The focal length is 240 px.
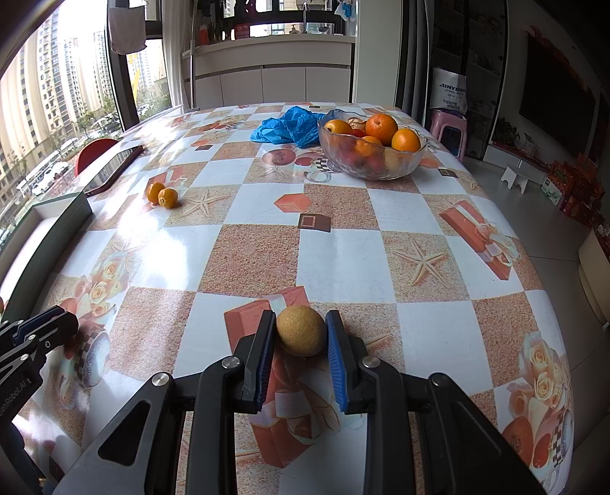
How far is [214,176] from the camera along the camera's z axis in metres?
0.244

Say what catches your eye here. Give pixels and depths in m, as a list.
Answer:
- rough tan round fruit [300,330]: 0.105 m

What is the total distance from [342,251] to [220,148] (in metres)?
0.256

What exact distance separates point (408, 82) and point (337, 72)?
1.486ft

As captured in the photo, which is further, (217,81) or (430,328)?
(217,81)

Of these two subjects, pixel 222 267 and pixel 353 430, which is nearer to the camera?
pixel 353 430

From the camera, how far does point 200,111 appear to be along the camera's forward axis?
51.7 centimetres

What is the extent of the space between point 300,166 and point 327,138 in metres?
0.052

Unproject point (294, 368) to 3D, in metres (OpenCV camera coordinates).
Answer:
(-0.003, 0.056, 0.112)

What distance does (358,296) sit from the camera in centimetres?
14.1

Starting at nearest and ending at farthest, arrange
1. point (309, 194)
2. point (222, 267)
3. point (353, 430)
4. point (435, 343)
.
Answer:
point (353, 430), point (435, 343), point (222, 267), point (309, 194)

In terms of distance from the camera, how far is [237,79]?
1.174 meters

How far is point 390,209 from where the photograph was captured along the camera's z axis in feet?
0.654

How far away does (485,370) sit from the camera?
0.324 ft

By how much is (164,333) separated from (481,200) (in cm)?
32.9

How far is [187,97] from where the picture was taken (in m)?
1.221

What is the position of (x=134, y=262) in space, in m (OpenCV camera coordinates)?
(-0.137, 0.002, 0.161)

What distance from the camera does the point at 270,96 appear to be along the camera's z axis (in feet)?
4.198
